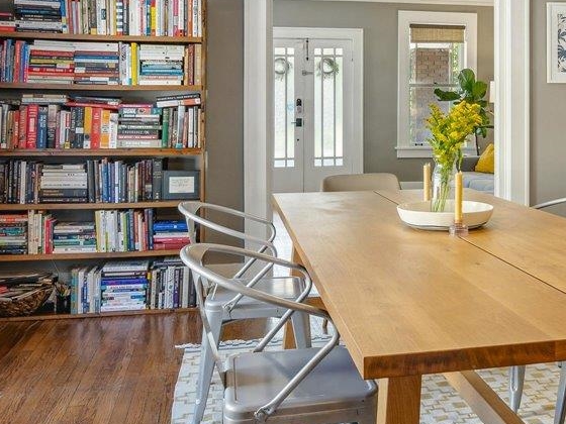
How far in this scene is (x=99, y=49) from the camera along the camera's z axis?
13.4 feet

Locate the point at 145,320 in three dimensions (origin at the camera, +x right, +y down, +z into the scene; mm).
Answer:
(-702, 553, 4160)

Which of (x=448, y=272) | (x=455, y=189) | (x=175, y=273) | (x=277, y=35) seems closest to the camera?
(x=448, y=272)

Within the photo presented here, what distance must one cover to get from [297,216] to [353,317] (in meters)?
1.26

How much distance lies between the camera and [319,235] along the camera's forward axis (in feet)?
7.20

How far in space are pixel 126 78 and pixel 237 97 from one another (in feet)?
2.22

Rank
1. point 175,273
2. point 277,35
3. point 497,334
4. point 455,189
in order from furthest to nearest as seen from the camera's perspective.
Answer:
point 277,35 > point 175,273 > point 455,189 > point 497,334

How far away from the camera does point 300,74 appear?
7.97 meters

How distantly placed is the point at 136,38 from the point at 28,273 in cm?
146

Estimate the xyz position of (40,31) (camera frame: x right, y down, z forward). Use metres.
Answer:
(-1.27, -0.98, 4.03)

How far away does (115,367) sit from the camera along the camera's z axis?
342 centimetres

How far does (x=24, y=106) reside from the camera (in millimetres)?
4110

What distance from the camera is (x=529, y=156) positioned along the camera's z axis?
15.3ft

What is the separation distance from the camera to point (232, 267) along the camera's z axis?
3.20m

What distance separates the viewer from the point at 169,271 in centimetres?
426

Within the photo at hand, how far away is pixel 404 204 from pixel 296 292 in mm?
507

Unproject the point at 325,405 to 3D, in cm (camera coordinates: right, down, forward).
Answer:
(11, 42, 171)

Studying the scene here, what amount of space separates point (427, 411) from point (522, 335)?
1620mm

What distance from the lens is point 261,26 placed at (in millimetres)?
4383

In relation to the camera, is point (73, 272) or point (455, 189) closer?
point (455, 189)

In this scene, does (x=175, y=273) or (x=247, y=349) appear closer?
(x=247, y=349)

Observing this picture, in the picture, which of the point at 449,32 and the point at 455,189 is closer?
the point at 455,189

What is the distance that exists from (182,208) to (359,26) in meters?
5.71
